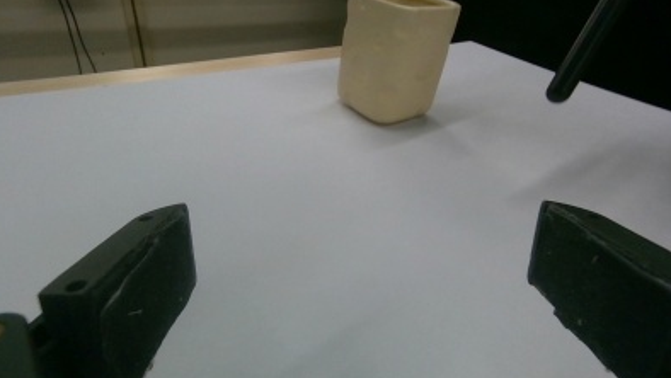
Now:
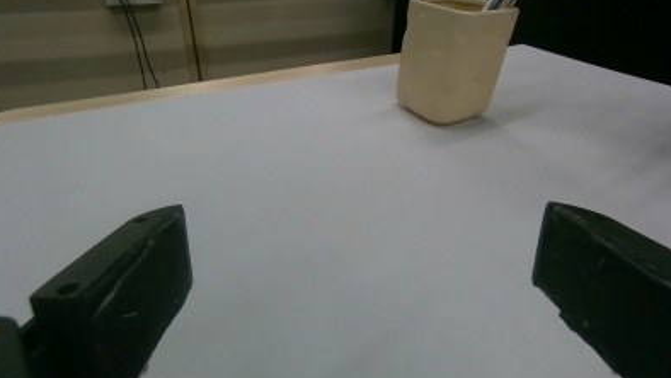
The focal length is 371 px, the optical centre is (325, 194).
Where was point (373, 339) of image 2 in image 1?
[287, 377]
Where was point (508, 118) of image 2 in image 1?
[451, 118]
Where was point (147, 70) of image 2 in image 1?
[81, 52]
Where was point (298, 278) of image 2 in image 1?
[209, 304]
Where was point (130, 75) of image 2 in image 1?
[62, 57]
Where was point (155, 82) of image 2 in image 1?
[92, 66]
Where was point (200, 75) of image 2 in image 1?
[144, 60]
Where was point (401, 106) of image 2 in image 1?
[342, 103]
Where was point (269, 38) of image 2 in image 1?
[220, 22]
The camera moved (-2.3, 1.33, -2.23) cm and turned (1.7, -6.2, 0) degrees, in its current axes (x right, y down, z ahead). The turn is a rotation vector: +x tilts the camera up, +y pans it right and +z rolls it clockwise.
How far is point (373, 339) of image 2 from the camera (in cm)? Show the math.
Same point in image 1: (287, 377)
Lens distortion: small
Without the rotation = (287, 377) rotated by (-1.7, 6.2, 0) degrees = (327, 390)
Parallax in y = 390 - 339 = 51 px
Pixels from centre = 390 - 194 = 196 px
Depth = (focal length * move down - pixels from centre * move ahead) / parallax = (371 * 1.33 - 196 * (-2.23)) / 51 = (493.43 - (-437.08)) / 51 = 930.51 / 51 = 18.2 cm
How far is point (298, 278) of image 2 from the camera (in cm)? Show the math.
Same point in image 1: (209, 304)
Lens distortion: small
Without the rotation = (209, 304) rotated by (-1.7, 6.2, 0) degrees = (251, 313)
Parallax in x = 251 - 298 = -47 px
Pixels from centre = 251 - 325 = -74 px
Depth = (focal length * move right - pixels from centre * move ahead) / parallax = (371 * (-2.3) - (-74) * (-2.23)) / (-47) = (-853.3 - 165.02) / (-47) = -1018.32 / (-47) = 21.7 cm
